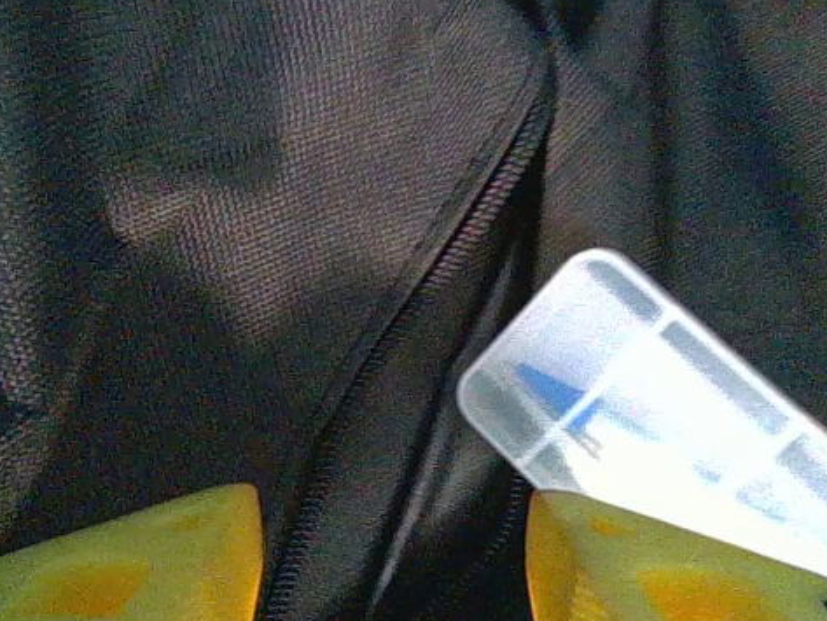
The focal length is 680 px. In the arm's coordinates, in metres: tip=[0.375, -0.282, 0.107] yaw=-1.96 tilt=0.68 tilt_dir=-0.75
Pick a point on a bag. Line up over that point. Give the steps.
Bag: pixel (111, 126)
Spot straight below the gripper: (344, 487)
Error right in the image: about -0.040 m
Error up in the image: about 0.056 m
Image right, in the arm's axes = (cos(yaw), sin(yaw)) = (cos(-1.96), sin(-1.96)) = (-0.379, -0.925)
Image up, in the arm's axes = (-sin(yaw), cos(yaw)) = (0.925, -0.379)
Move = error right * image right + error up * image up = -0.040 * (-0.379, -0.925) + 0.056 * (0.925, -0.379) = (0.067, 0.016) m
New position = tip + move = (0.375, -0.282) + (0.067, 0.016) = (0.442, -0.266) m
Length of the move = sqrt(0.067^2 + 0.016^2) = 0.069 m
Lined up before moving (within 0.02 m)? 0.069 >= 0.02, so no
